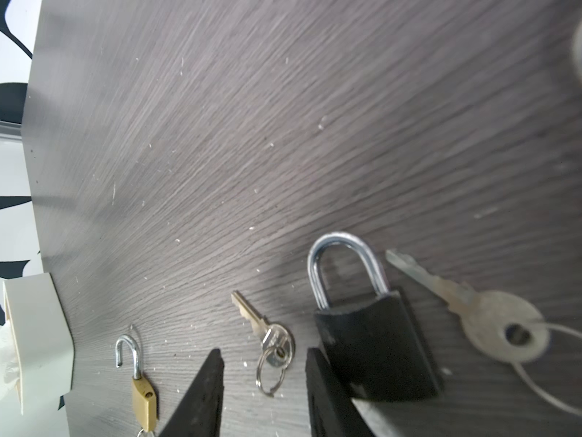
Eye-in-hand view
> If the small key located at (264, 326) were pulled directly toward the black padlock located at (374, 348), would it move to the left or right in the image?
Right.
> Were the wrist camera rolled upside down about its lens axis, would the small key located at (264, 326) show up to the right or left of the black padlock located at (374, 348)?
Right.
